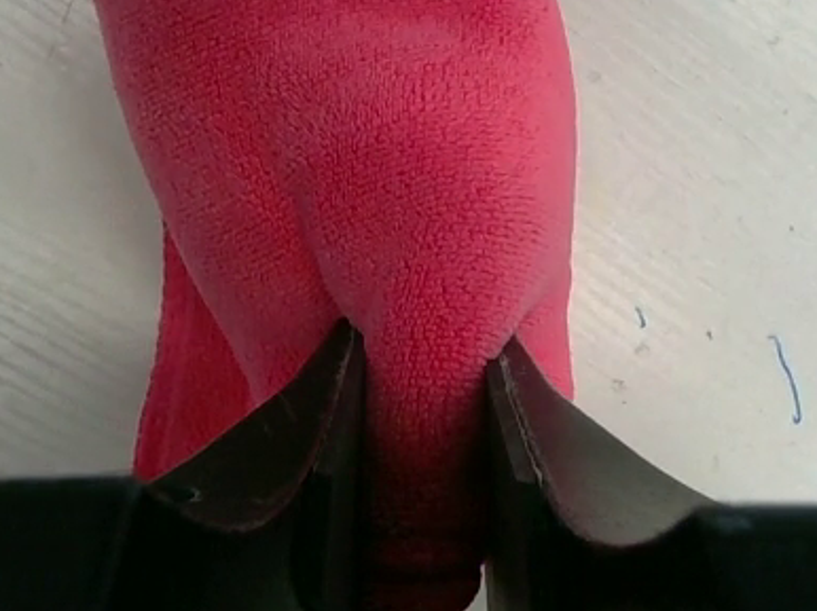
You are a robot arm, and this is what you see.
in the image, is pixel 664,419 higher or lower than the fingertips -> lower
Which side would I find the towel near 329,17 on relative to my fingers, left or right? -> left
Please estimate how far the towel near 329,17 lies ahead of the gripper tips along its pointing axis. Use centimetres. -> 3.2 centimetres
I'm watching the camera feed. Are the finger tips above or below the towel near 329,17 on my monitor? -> below
